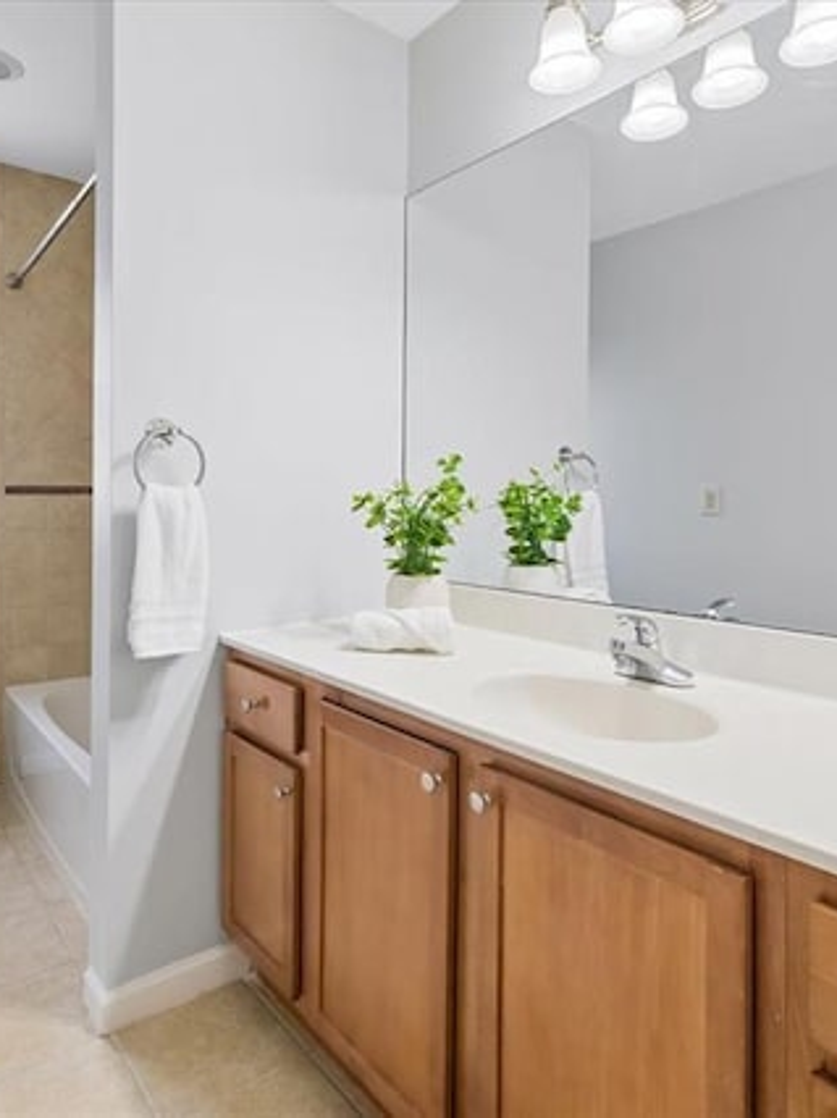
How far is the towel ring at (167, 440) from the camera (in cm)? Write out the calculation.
Opposite edges: (131, 455), (206, 455)
Actual span ≈ 16.6 cm
Span in pixels = 206 - 131 = 75 px
Focal length ≈ 770 px
Distance = focal length × actual span / span in pixels = 770 × 16.6 / 75 = 170.4 cm
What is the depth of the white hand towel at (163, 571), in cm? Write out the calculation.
Opposite edges: (176, 484), (163, 658)
Actual span ≈ 37.6 cm
Span in pixels = √((176 - 163)² + (658 - 484)²) = 174 px
Distance = focal length × actual span / span in pixels = 770 × 37.6 / 174 = 166.4 cm
